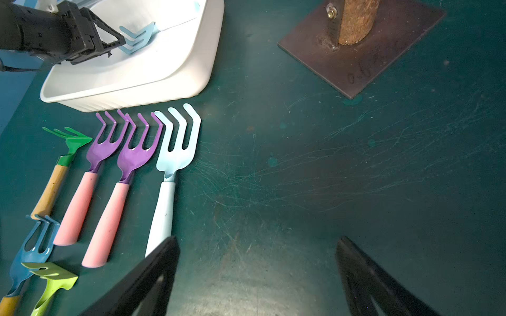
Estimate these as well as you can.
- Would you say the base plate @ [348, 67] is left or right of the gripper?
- right
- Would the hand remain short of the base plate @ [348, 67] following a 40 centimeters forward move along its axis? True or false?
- false
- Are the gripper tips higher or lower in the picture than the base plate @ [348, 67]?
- lower
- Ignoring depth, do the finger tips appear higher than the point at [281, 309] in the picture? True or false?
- true
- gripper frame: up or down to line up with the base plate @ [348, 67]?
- up
